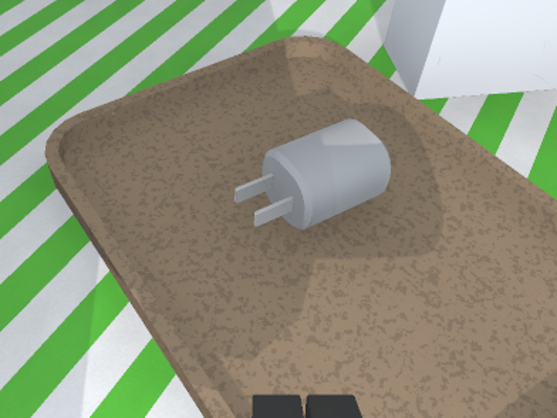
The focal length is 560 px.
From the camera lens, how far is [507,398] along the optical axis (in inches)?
6.68

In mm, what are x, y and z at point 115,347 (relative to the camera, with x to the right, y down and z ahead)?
(-51, 44, 171)

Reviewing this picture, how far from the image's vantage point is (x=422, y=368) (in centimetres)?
17.4

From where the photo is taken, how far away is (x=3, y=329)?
17.2 cm

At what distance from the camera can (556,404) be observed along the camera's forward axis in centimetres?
17.0

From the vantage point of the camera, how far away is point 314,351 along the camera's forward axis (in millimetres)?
174

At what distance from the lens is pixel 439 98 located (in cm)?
27.2

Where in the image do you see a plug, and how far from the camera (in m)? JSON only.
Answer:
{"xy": [320, 175], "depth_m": 0.191}

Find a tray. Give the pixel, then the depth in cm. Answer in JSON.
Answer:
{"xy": [371, 289], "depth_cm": 19.2}

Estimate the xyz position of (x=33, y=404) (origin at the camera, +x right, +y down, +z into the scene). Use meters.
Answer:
(-0.072, 0.058, 0.156)

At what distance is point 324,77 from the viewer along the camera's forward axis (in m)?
0.272

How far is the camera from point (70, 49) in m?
0.280
